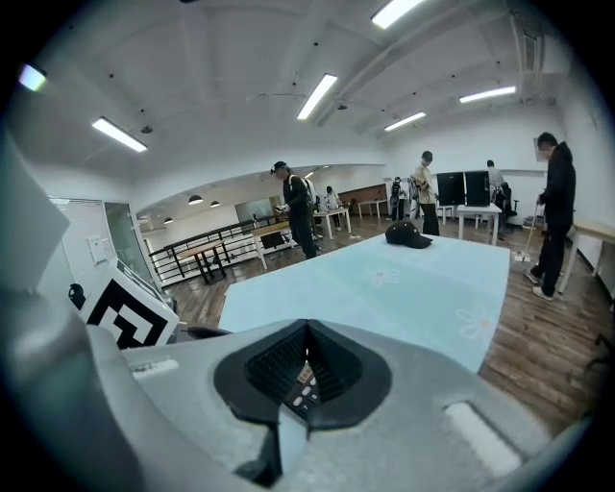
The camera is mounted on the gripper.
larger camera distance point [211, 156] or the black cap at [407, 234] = point [211, 156]
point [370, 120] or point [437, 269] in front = point [437, 269]
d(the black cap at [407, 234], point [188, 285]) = 3.87 meters
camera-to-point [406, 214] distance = 4.85 meters
